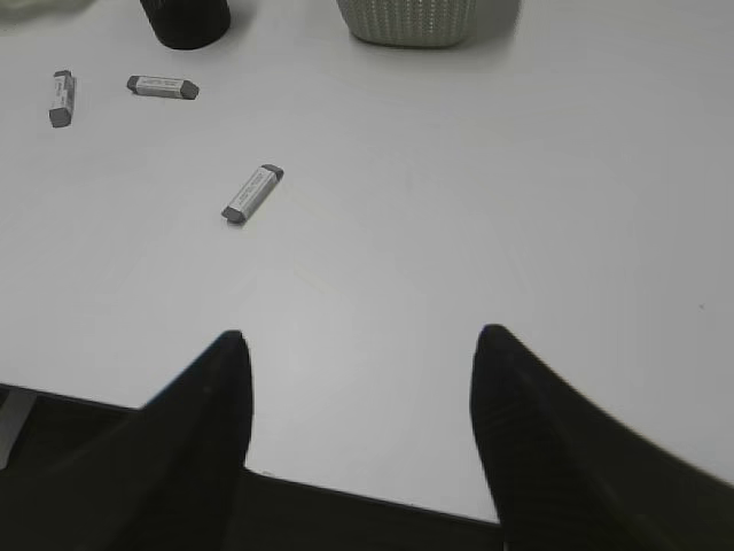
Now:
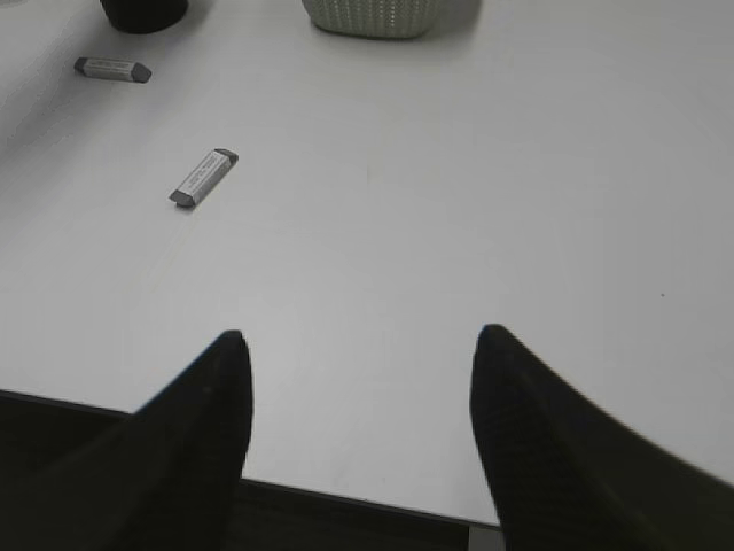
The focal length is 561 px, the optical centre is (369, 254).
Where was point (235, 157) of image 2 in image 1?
[281, 173]
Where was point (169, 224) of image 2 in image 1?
[221, 239]
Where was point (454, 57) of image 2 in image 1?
[492, 66]
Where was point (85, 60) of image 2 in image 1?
[137, 78]
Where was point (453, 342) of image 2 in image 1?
hidden
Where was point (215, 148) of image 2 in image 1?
[262, 165]
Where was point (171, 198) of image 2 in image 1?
[223, 214]
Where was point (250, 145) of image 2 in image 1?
[294, 160]
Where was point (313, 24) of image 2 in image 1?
[352, 35]
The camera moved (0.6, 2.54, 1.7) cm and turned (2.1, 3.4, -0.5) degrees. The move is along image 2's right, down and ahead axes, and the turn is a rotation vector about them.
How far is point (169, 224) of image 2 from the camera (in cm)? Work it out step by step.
Same point in image 1: (221, 239)
Lens distortion: small
Without the rotation = (221, 239) rotated by (-2.1, -3.4, 0.5) degrees = (185, 258)
Shift in y = 258 - 224 = 34 px
Pixels from centre = 258 - 254 = 4 px
Depth = (focal length * move down - pixels from centre * move ahead) / shift = (561 * 2.54 - 4 * 1.7) / 34 = (1424.94 - 6.8) / 34 = 1418.14 / 34 = 41.7 cm
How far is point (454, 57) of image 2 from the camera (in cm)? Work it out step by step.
Same point in image 1: (492, 66)
Lens distortion: small
Without the rotation = (492, 66) rotated by (-2.1, -3.4, 0.5) degrees = (458, 91)
Shift in y = 91 - 57 = 34 px
Pixels from centre = 91 - 254 = -163 px
Depth = (focal length * move down - pixels from centre * move ahead) / shift = (561 * 2.54 - (-163) * 1.7) / 34 = (1424.94 - (-277.1)) / 34 = 1702.04 / 34 = 50.1 cm
